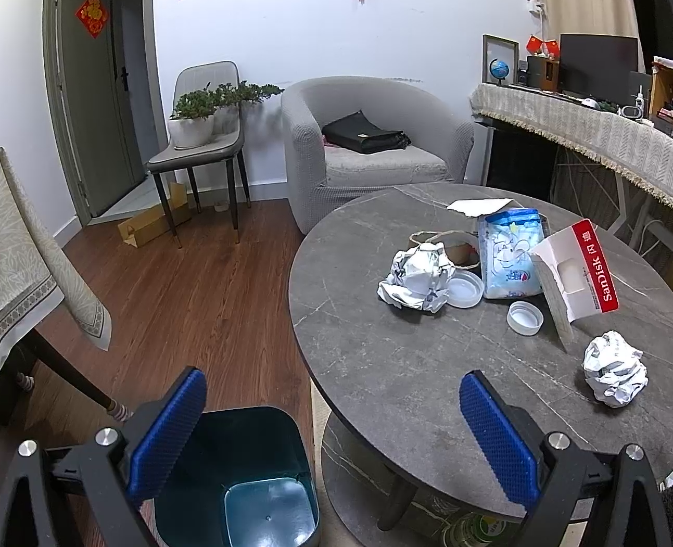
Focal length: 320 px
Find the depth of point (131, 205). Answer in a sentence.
The estimated depth of point (131, 205) from the camera is 191.6 centimetres.
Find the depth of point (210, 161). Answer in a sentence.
The estimated depth of point (210, 161) from the camera is 116.3 centimetres.
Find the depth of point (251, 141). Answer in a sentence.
The estimated depth of point (251, 141) from the camera is 157.8 centimetres.
